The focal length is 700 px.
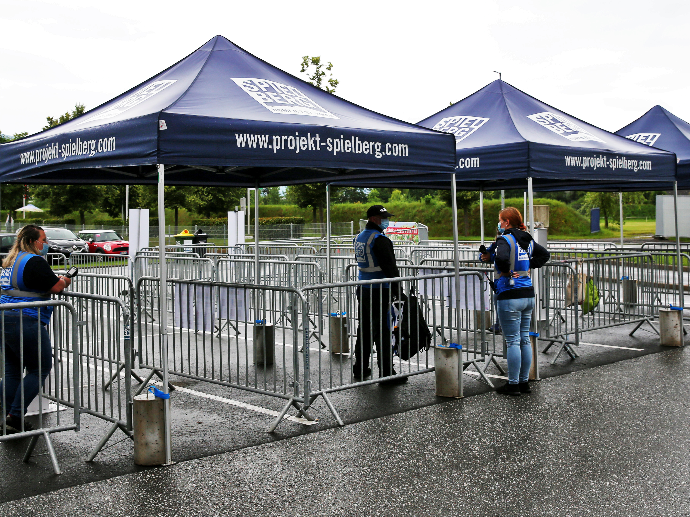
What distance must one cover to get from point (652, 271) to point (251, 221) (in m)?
48.4

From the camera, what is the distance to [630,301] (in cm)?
1059

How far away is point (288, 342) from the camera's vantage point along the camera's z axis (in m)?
11.1

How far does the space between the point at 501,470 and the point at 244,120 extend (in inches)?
140

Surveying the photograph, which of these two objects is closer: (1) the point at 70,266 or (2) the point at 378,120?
(2) the point at 378,120

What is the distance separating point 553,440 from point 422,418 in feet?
4.09

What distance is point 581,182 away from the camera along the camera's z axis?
12769mm

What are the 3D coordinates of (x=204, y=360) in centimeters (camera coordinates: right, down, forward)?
(-135, 99, 680)

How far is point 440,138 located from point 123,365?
417 centimetres

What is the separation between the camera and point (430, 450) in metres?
5.59

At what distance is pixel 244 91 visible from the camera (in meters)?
6.85

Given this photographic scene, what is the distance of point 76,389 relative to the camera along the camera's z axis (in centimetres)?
538

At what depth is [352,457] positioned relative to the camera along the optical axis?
5.46m

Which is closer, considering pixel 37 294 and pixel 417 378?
pixel 37 294

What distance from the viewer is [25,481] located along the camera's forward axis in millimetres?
5055

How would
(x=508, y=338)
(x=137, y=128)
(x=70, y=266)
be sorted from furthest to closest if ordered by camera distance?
(x=70, y=266), (x=508, y=338), (x=137, y=128)

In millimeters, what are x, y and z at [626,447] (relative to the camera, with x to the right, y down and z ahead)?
(2261, 1518, 5574)

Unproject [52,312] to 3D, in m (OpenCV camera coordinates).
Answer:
(-2.36, 0.44, 5.71)

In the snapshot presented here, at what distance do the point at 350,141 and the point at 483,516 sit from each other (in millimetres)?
3821

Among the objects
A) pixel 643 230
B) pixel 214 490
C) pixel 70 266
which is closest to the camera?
pixel 214 490

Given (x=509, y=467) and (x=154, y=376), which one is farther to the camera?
(x=154, y=376)

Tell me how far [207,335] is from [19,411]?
498 centimetres

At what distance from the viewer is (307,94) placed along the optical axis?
25.2ft
